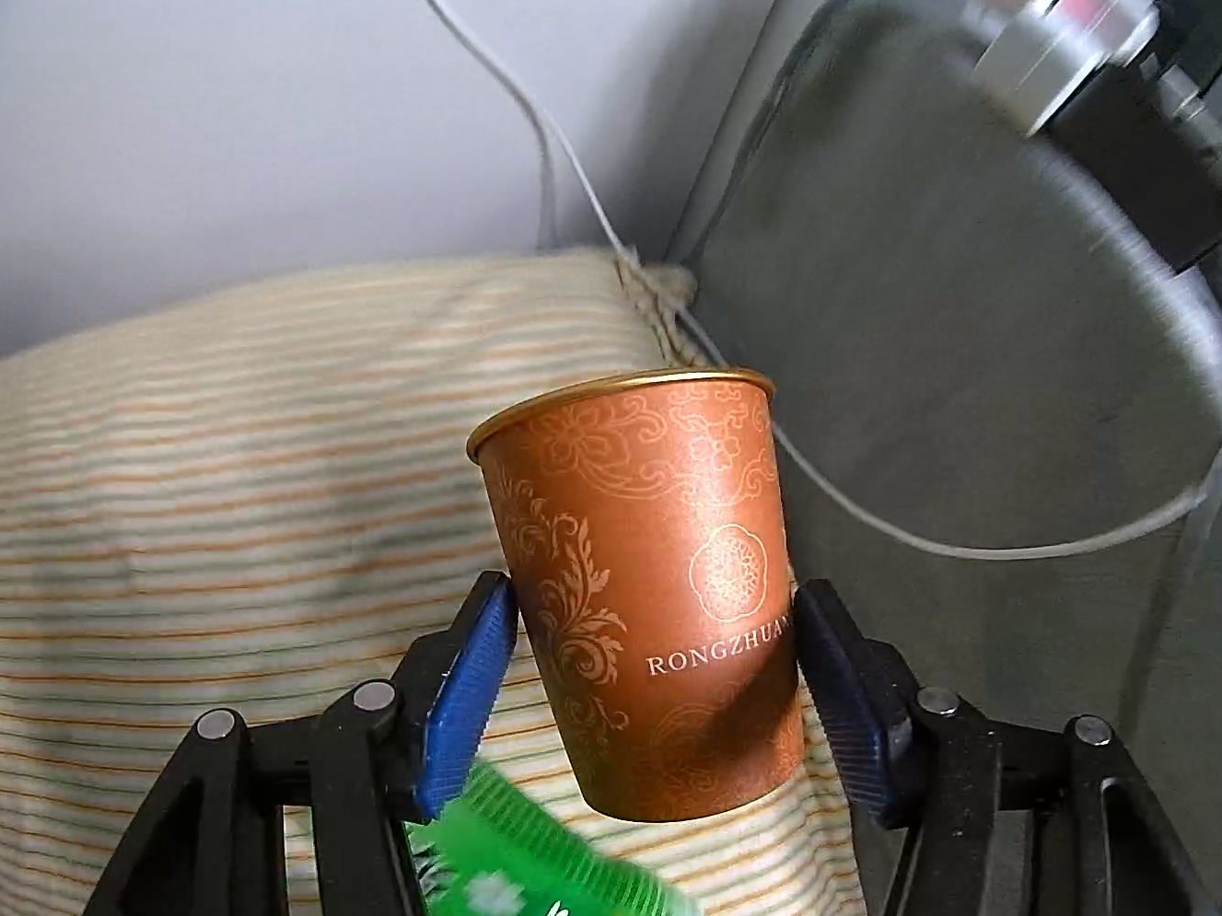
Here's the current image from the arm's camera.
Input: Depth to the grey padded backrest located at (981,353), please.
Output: Around 15.7 cm.
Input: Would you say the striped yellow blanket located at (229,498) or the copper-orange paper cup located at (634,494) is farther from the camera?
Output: The striped yellow blanket.
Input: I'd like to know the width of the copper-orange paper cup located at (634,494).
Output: Around 4.9 cm.
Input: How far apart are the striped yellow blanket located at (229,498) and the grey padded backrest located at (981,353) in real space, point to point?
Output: Around 27.5 cm.
